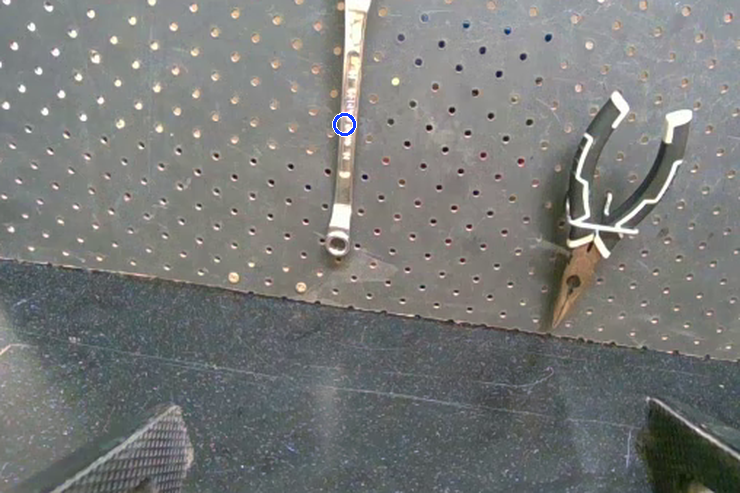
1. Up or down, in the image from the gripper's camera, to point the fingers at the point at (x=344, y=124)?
up
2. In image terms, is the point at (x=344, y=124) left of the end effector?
Yes.
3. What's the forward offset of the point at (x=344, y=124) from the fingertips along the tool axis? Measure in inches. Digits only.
9.5
